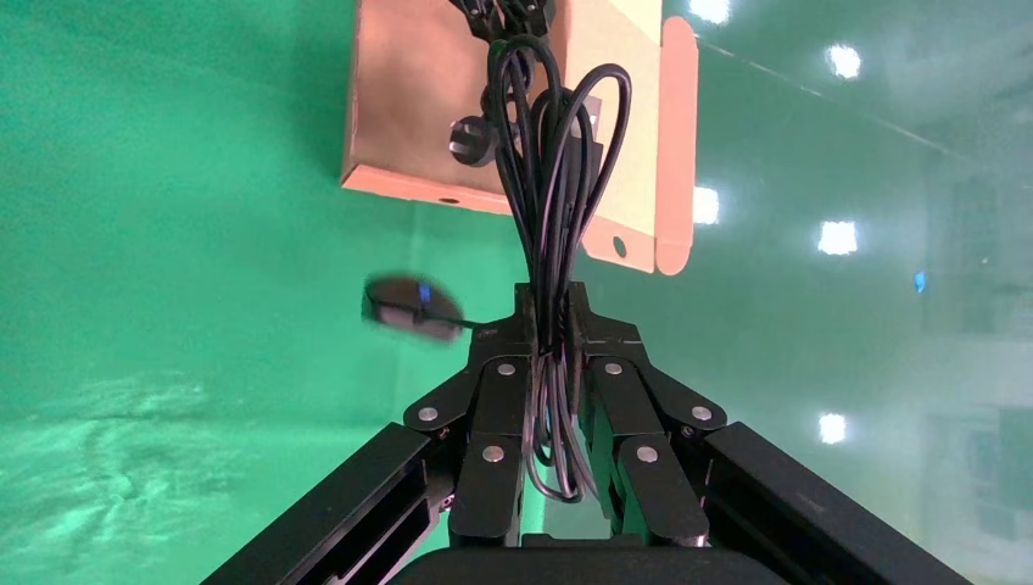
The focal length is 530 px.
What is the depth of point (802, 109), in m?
0.731
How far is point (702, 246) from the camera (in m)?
0.633
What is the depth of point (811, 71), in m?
0.745
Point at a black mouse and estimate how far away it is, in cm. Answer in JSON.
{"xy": [407, 304], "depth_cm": 46.1}
